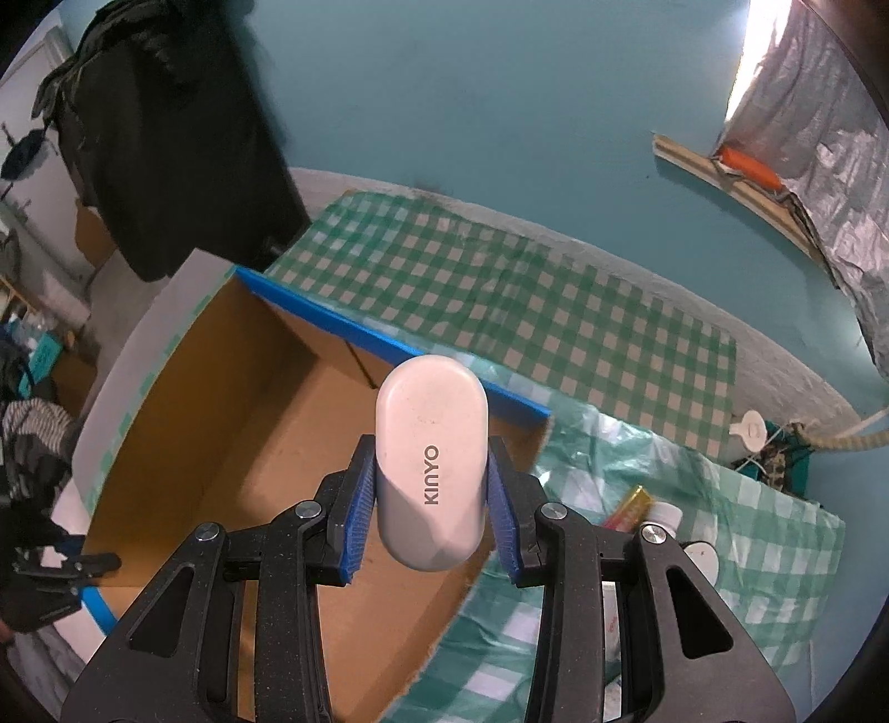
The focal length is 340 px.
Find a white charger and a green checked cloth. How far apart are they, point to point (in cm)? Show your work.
White charger: at (430, 400), depth: about 10.2 cm
Green checked cloth: at (479, 290), depth: about 70.9 cm
Offset across the image: about 19.0 cm
Depth offset = 70.9 - 10.2 = 60.7 cm
Straight-line distance = sqrt(offset across the image^2 + depth offset^2) = sqrt(19.0^2 + 60.7^2) = 63.6 cm
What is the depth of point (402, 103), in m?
0.58
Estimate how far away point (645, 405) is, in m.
0.58
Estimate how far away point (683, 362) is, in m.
0.60
